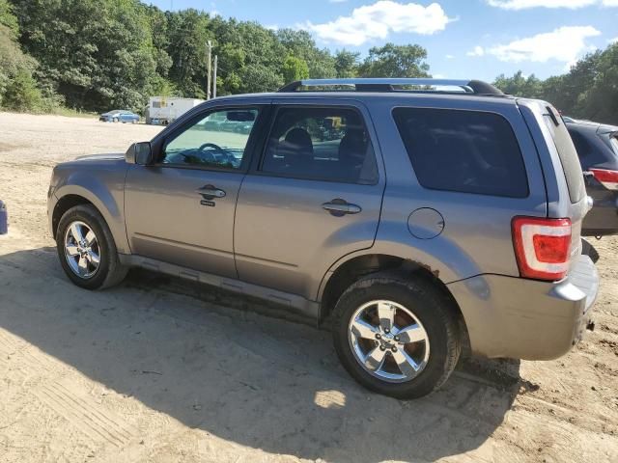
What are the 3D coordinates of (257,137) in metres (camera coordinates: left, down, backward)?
(0.38, -0.68, -3.71)

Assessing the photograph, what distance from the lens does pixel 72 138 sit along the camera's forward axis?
21.0 metres

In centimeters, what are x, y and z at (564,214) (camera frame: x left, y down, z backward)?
(-134, -9, -268)

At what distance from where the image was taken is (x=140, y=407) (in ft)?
9.83

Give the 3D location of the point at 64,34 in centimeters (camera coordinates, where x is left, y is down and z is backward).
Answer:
(3058, -2467, -6372)

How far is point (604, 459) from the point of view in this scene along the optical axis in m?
2.76

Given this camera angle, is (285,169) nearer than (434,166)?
No

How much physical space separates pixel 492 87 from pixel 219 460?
2.68 metres

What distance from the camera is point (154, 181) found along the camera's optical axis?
4109 millimetres

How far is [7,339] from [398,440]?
284 centimetres

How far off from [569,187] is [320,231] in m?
1.47

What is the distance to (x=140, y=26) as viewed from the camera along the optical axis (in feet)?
235

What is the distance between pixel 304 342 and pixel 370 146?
64.3 inches

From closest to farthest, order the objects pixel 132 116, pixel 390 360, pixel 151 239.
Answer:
pixel 390 360
pixel 151 239
pixel 132 116

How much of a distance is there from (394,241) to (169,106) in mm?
55869

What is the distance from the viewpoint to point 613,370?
12.3 ft

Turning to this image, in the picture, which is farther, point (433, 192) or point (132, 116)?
point (132, 116)

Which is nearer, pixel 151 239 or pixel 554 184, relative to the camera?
pixel 554 184

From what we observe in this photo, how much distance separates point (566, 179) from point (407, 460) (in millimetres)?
1744

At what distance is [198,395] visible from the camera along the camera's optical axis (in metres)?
3.13

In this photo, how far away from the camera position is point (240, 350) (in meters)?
3.72

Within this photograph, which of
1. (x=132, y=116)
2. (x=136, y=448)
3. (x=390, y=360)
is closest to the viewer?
(x=136, y=448)

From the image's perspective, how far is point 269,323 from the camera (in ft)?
13.9
